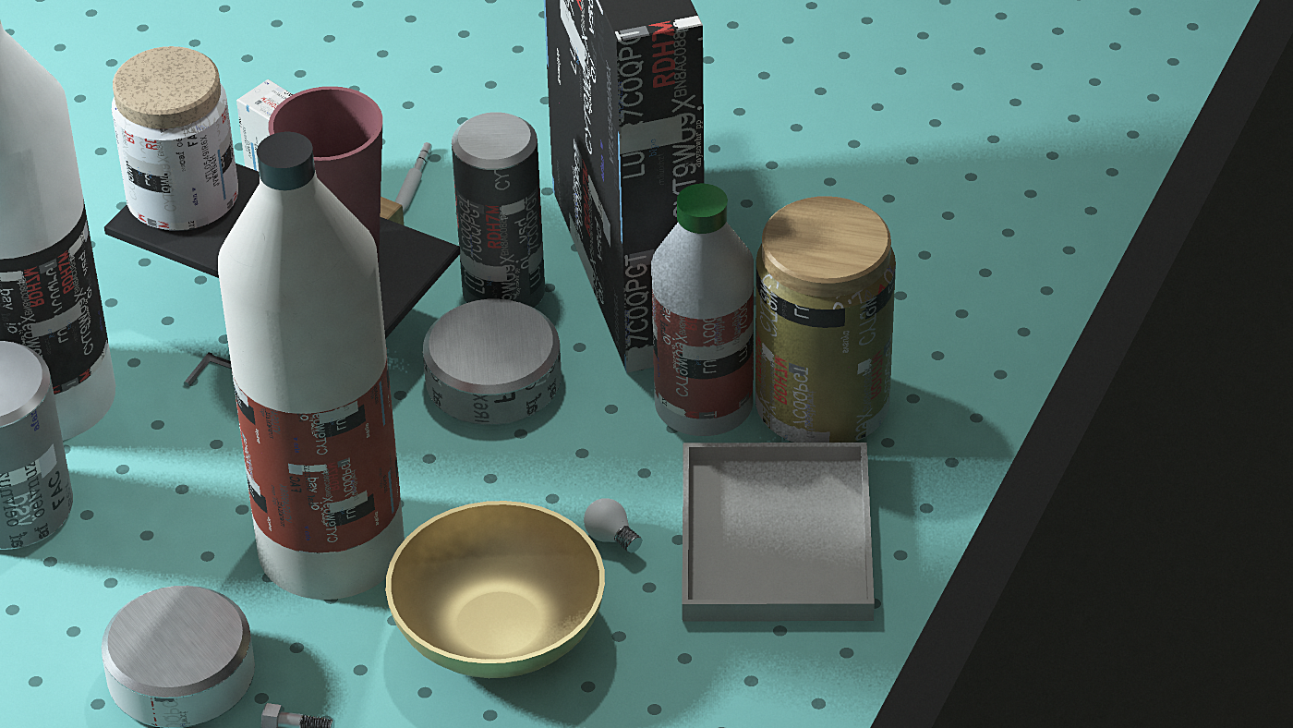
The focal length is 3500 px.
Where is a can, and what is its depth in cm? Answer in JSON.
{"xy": [492, 361], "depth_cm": 215.5}
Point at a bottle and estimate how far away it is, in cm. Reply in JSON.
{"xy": [703, 319], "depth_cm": 208.6}
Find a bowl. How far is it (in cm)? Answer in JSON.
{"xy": [495, 588], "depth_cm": 206.2}
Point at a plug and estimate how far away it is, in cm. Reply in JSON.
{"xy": [413, 177], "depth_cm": 231.9}
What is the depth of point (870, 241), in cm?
207.0
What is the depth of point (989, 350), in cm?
220.5
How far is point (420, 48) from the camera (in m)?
2.431
